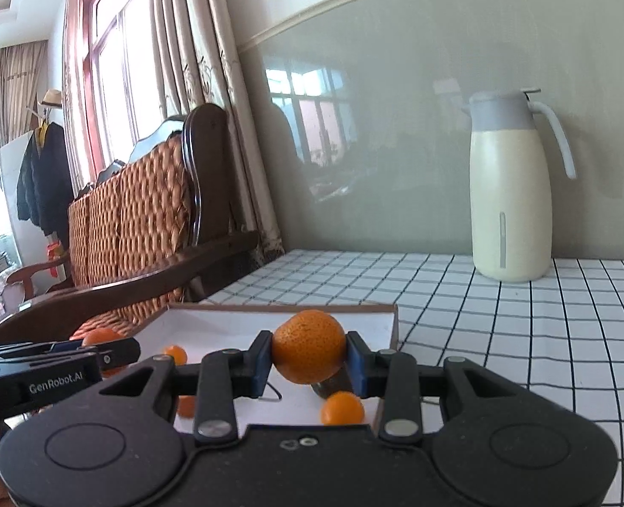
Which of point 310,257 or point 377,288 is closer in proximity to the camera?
point 377,288

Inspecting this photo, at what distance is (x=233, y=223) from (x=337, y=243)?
0.879 feet

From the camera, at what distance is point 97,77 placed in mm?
1480

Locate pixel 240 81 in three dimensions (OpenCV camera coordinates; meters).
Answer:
(-0.176, -0.426, 0.687)

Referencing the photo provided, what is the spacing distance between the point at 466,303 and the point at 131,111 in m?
1.59

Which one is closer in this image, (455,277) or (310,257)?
(455,277)

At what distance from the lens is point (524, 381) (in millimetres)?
221

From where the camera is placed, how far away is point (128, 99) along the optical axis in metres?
1.24

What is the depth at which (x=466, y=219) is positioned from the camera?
0.53m

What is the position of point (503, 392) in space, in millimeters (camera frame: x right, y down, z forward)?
(50, 36, 65)

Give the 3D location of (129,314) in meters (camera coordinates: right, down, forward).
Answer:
(-0.628, 0.203, 0.948)

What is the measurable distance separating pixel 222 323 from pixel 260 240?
405 mm

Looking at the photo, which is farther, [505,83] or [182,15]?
[182,15]

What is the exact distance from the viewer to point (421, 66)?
48.6 cm

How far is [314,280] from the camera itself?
0.56m

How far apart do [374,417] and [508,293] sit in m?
0.27

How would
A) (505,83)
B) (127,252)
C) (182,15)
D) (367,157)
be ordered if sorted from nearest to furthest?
1. (505,83)
2. (367,157)
3. (182,15)
4. (127,252)

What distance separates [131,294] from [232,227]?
33.4 cm

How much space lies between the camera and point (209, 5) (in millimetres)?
633

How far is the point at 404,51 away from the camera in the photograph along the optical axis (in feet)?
1.61

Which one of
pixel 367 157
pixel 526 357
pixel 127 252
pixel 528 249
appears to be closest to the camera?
pixel 526 357

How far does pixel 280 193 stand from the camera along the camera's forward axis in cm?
77.8

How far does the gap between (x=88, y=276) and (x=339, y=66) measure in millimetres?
1467
